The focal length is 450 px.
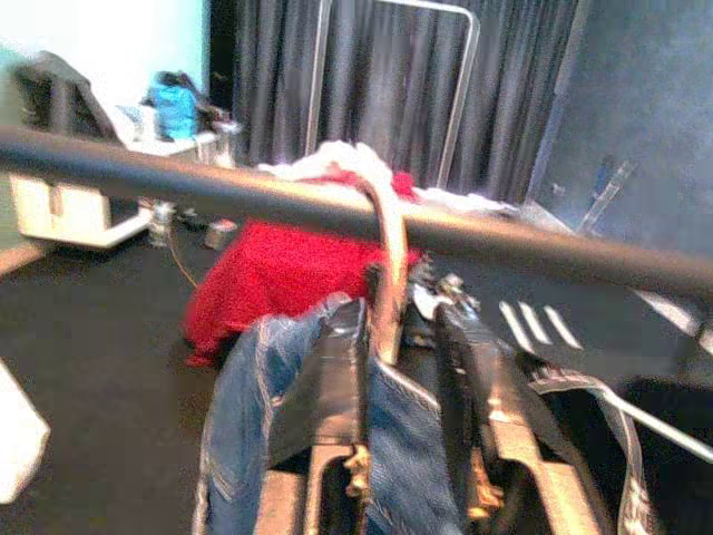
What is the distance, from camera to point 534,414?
69 mm

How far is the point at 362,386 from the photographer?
0.073m

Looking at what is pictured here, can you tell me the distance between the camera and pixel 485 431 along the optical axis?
0.066m

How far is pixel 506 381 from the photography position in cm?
7.3

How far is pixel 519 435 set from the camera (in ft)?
0.213

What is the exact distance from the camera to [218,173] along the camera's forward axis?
181 millimetres

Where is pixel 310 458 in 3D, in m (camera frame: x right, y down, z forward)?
(-0.007, 0.028, 0.064)

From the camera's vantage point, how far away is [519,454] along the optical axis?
0.206 ft

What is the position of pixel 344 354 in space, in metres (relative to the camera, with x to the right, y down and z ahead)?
(-0.002, 0.016, 0.078)

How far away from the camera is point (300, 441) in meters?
0.065

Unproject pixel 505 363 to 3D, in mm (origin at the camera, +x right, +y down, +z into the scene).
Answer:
(26, 18, 77)

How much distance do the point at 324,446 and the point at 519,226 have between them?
146 millimetres

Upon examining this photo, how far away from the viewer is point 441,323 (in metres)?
0.098
